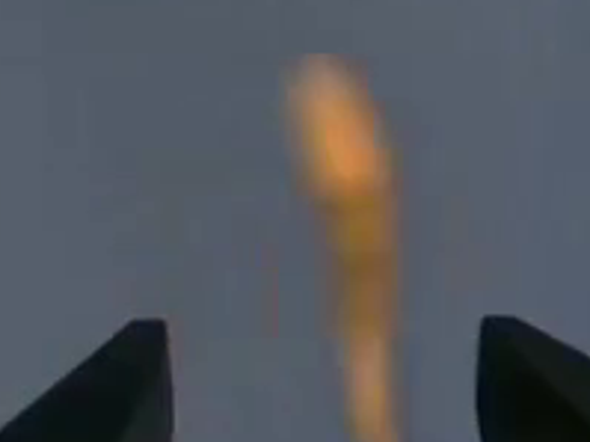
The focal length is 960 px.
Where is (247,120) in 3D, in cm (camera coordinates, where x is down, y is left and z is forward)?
(-2.3, 1.1, 21.7)

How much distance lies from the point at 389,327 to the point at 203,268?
0.147 feet

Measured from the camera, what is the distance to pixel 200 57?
215 mm

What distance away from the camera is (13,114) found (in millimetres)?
212

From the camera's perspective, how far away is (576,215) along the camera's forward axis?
0.226 metres

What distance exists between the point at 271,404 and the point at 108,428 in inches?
5.88

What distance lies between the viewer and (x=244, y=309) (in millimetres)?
221

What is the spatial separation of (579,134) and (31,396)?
0.453 ft

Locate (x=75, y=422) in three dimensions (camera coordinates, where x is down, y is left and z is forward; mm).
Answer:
(16, 18, 78)

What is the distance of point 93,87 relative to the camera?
213mm

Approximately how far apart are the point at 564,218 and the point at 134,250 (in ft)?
0.322

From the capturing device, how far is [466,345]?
0.226 m

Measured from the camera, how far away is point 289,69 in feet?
0.712

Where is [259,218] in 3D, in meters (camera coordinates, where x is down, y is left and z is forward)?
(-0.001, 0.008, 0.219)

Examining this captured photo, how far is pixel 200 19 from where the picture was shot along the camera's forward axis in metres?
0.214

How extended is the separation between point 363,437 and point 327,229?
0.160 feet

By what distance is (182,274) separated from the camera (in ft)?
0.717

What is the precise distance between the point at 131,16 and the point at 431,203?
79 millimetres
